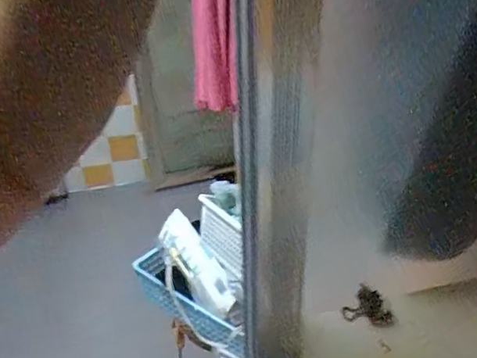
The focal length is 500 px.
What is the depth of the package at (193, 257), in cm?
93.8
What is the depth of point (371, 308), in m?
0.435
